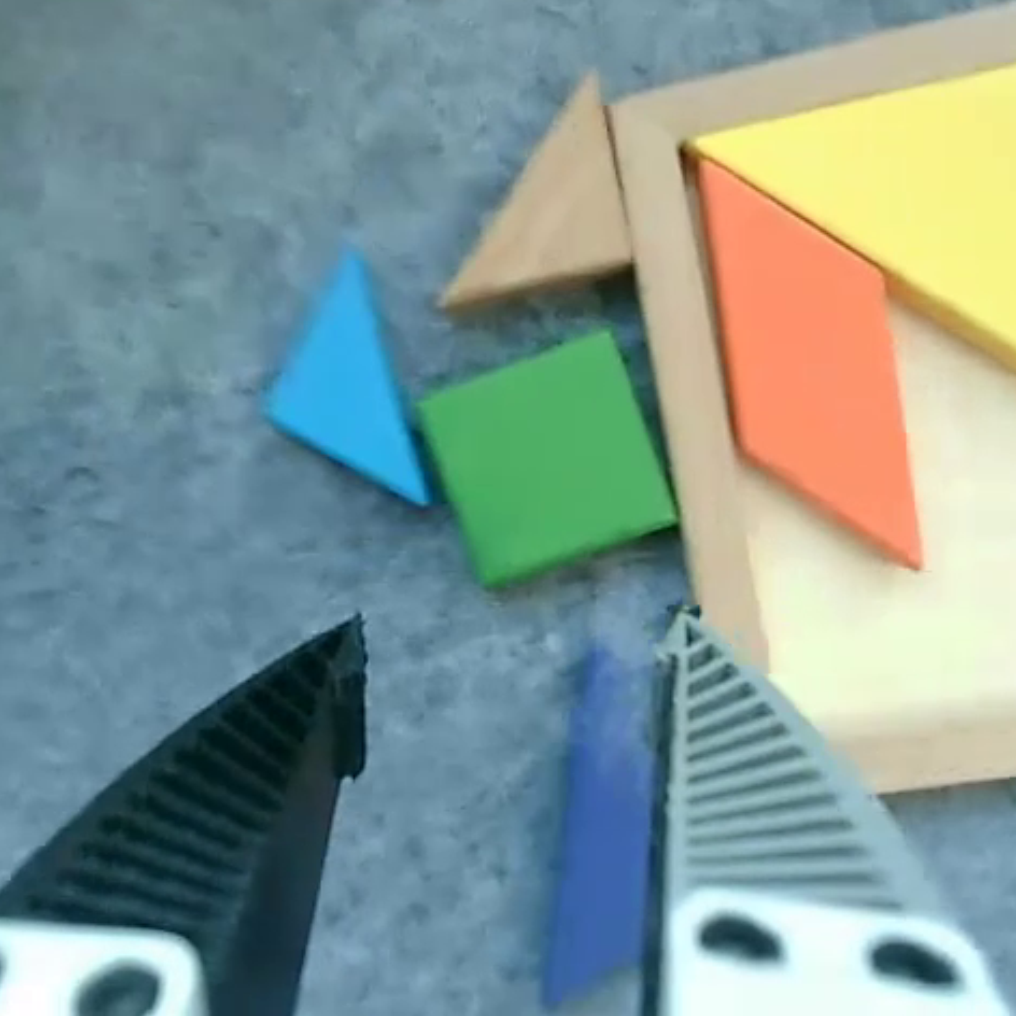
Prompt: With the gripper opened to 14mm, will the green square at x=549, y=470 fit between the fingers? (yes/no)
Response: no

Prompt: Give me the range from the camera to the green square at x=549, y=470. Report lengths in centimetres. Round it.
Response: ~17cm

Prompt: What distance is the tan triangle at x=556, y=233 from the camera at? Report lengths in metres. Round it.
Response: ~0.16m

